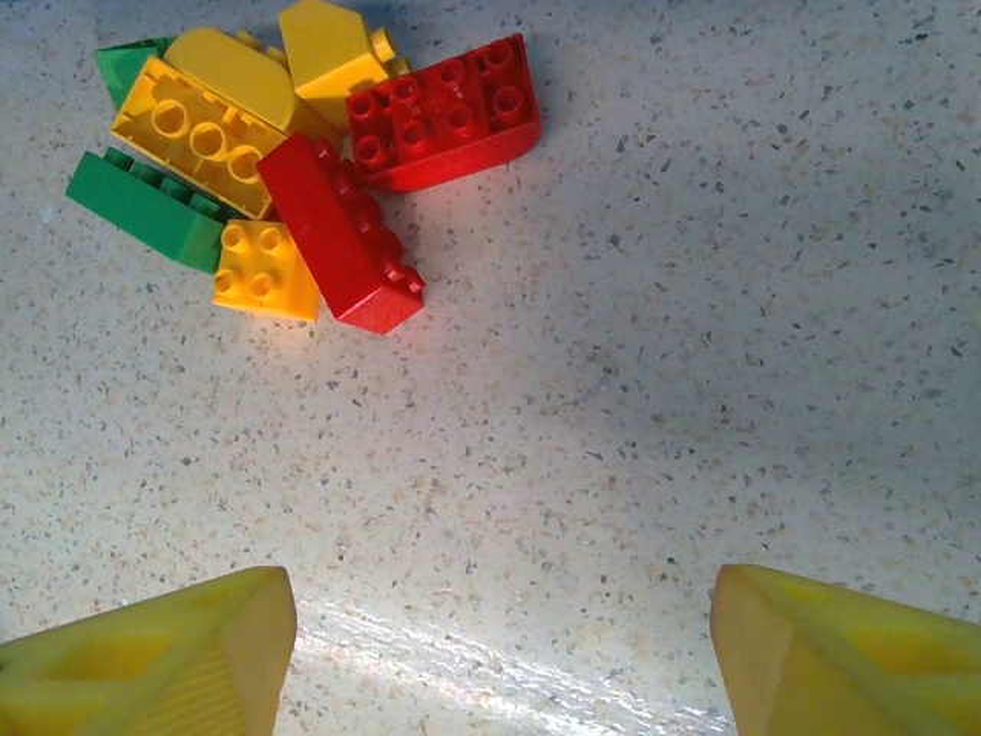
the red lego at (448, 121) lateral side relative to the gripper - Left
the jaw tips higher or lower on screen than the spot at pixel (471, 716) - Higher
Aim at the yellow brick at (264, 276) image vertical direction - Up
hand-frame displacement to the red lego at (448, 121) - Left by 1.6 cm, up by 6.0 cm and forward by 13.5 cm
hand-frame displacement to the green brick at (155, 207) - Left by 12.0 cm, up by 3.2 cm and forward by 14.4 cm
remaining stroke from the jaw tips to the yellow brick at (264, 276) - 12.9 cm
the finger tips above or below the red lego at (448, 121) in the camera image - Below
